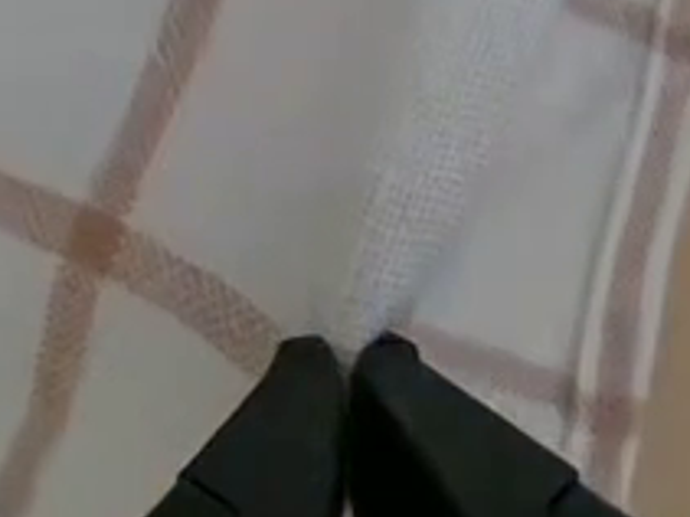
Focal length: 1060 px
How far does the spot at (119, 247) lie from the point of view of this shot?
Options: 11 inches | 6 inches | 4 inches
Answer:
6 inches
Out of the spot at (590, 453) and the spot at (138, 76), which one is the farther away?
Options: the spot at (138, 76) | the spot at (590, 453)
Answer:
the spot at (590, 453)
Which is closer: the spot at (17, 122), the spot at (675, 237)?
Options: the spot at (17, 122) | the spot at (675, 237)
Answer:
the spot at (17, 122)
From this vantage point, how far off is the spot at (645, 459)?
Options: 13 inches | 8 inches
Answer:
8 inches
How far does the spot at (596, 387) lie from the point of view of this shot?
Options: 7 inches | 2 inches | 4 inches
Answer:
7 inches
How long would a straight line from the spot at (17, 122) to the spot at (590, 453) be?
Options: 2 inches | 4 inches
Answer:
4 inches
